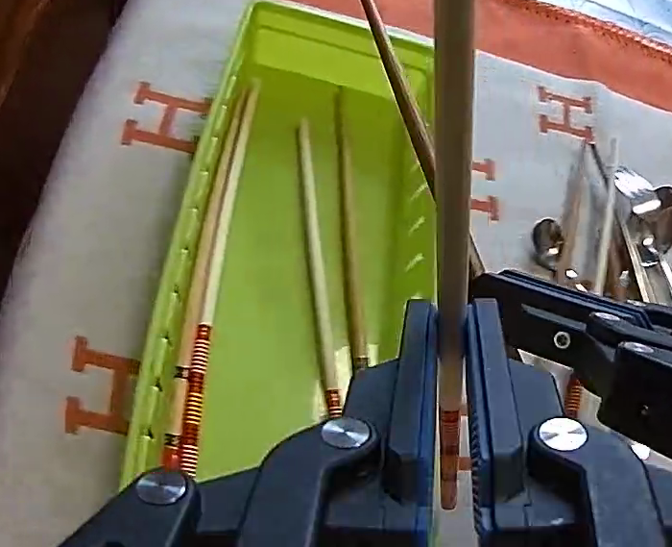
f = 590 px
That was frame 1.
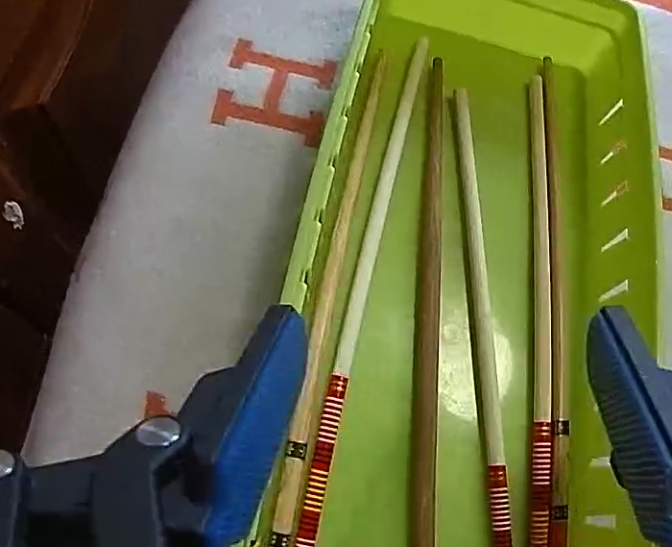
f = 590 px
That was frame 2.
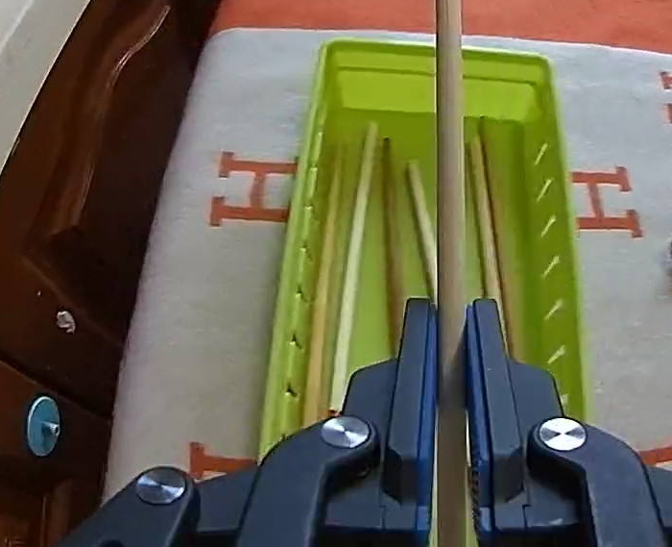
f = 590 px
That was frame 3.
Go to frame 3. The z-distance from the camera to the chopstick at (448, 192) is 120 millimetres.
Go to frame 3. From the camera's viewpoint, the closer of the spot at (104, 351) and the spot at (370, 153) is the spot at (370, 153).
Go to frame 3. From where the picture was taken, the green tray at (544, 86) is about 270 millimetres away.
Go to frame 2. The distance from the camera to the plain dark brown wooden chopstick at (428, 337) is 201 millimetres.
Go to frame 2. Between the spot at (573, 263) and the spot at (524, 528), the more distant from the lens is the spot at (573, 263).
